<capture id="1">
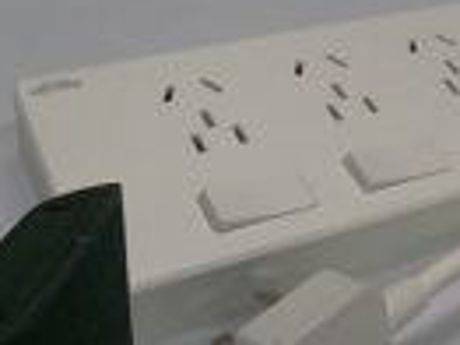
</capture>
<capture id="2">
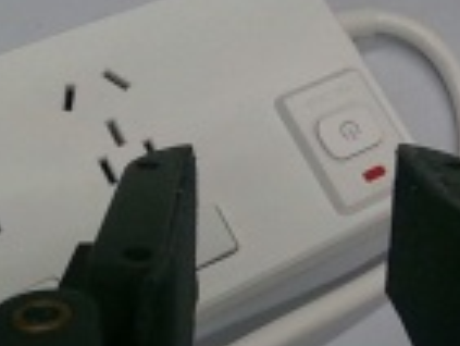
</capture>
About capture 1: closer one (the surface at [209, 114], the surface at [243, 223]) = The surface at [243, 223]
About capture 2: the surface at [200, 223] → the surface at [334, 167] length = 3.9 cm
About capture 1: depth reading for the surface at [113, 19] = 30.6 cm
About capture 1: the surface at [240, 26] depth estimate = 30.8 cm
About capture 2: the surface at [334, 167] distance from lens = 18.9 cm
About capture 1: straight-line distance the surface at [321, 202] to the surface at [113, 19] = 13.9 cm
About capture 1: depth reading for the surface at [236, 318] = 20.3 cm
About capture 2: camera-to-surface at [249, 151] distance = 19.1 cm
